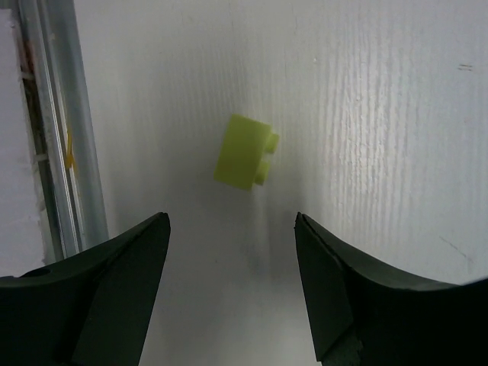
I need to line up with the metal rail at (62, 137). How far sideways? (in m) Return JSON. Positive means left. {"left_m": 0.108}
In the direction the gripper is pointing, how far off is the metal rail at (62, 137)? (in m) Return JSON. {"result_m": 0.059}
